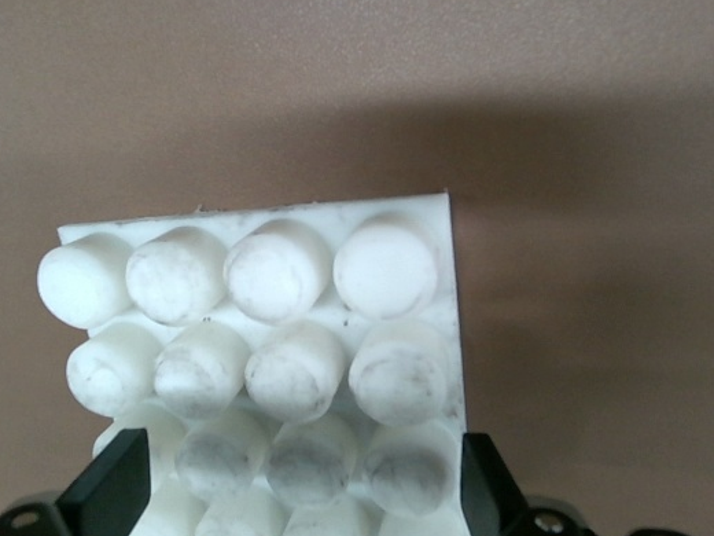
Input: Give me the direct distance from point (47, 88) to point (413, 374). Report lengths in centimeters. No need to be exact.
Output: 14 centimeters.
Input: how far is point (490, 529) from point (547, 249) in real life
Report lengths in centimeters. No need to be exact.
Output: 7 centimeters.
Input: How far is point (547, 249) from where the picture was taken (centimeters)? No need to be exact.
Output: 15 centimeters.
